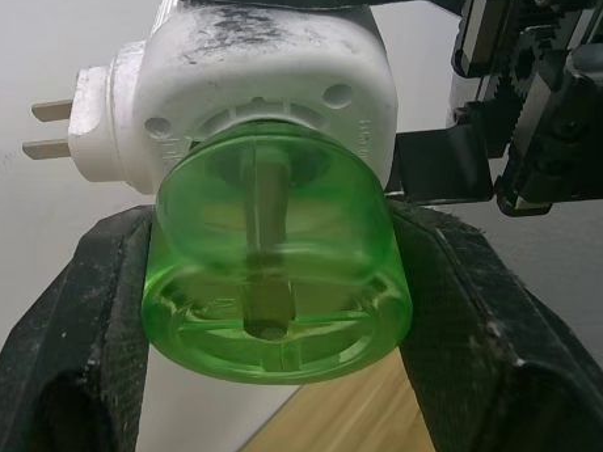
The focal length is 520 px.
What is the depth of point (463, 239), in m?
0.075
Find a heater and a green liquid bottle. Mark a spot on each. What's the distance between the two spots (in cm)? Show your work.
Heater: pixel (257, 75), depth: about 8.6 cm
Green liquid bottle: pixel (272, 248), depth: about 7.5 cm
Gap across the image: about 2.7 cm
Depth gap = 8.6 - 7.5 = 1.1 cm
Total distance = sqrt(gap across the image^2 + depth gap^2) = sqrt(2.7^2 + 1.1^2) = 2.9 cm
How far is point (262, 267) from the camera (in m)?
0.075
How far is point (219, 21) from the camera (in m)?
0.092
